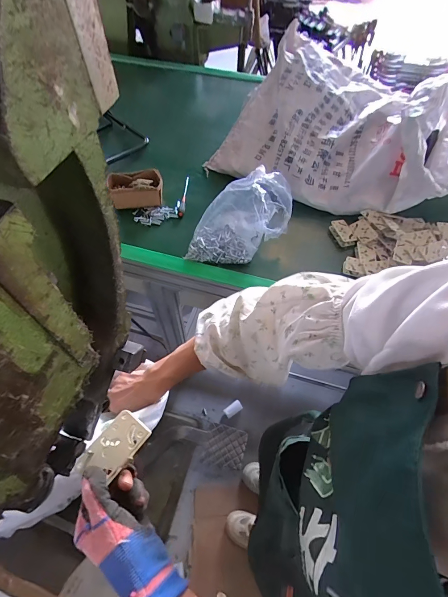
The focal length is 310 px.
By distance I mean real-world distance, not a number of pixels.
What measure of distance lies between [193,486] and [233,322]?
1037 mm

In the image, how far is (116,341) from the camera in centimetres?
24.7

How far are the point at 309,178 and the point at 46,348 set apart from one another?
850 mm

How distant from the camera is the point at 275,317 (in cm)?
36.7

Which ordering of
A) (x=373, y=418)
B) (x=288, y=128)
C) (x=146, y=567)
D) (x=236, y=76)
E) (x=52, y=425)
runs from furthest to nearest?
1. (x=236, y=76)
2. (x=288, y=128)
3. (x=146, y=567)
4. (x=373, y=418)
5. (x=52, y=425)

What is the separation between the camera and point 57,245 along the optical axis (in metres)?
0.199

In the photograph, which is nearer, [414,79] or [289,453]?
[289,453]

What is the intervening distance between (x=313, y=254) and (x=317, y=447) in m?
0.600

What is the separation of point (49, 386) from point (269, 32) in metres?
2.432

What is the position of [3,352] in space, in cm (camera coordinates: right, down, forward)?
(-9.6, 2.4, 13.5)

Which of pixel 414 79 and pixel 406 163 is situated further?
pixel 414 79

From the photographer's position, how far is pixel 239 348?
0.405 meters

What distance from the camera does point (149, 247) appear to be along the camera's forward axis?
2.625 feet

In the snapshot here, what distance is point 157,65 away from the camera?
1472 mm

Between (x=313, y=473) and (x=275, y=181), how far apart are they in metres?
0.589

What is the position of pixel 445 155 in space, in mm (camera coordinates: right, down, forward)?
(607, -392, 852)

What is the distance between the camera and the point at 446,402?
192mm

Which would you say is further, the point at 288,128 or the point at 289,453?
the point at 288,128

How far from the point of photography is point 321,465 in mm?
328

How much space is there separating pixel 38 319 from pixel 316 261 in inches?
31.54

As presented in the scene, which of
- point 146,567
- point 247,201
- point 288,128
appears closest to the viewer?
point 146,567

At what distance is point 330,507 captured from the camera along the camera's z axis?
0.288 m

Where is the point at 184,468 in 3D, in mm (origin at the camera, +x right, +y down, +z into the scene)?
(-148, 634, 1163)
